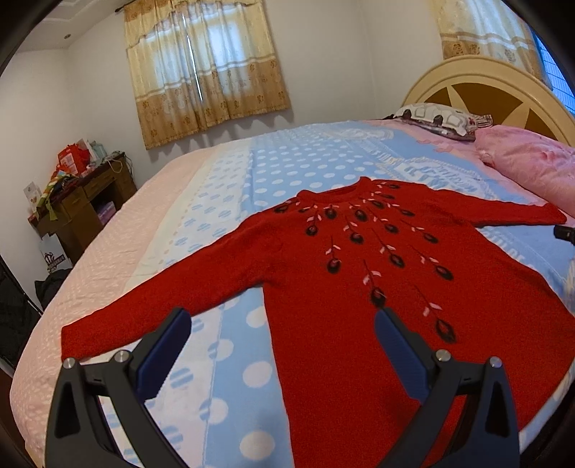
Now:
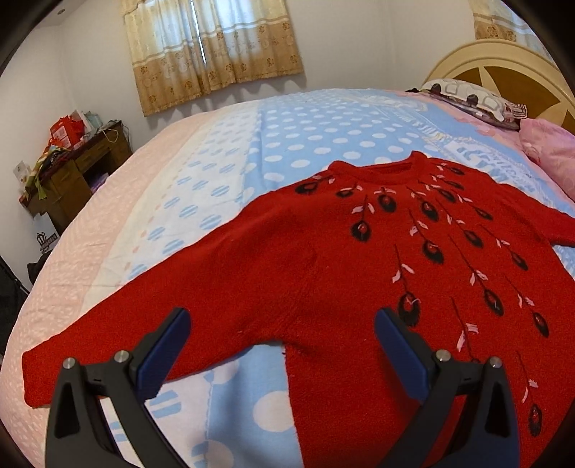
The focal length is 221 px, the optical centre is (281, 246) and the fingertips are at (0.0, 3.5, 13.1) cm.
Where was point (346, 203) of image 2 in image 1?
[304, 215]
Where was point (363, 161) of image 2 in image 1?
[323, 188]
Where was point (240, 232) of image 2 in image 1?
[239, 235]
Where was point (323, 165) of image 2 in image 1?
[294, 193]
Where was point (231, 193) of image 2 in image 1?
[232, 214]
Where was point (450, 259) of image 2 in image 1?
[368, 240]
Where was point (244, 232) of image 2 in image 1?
[241, 235]
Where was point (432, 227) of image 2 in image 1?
[360, 225]
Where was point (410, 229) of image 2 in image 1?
[344, 227]
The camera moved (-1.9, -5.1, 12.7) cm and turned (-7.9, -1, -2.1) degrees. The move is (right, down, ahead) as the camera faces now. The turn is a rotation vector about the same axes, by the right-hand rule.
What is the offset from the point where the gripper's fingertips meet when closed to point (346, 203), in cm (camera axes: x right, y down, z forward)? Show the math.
Same point in image 1: (304, 215)
Lens distortion: too large to triangulate
Estimated depth ~ 20.2 cm
Right of the camera ~ 6.2 cm
Down from the camera ~ -4.1 cm
From the fingertips = (right, down, depth) - fingertips = (6.2, -4.1, 20.2) - (0.0, 3.5, 13.1) = (6.2, -7.6, 7.1) cm
Between the fingers? no
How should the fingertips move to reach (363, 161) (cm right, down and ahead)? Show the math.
Same point in image 1: (323, 188)
Lens distortion: too large to triangulate
Estimated depth ~ 27.7 cm
Right of the camera ~ 11.4 cm
Down from the camera ~ -11.9 cm
From the fingertips = (right, down, depth) - fingertips = (11.4, -11.9, 27.7) - (0.0, 3.5, 13.1) = (11.4, -15.4, 14.6) cm
Between the fingers? no
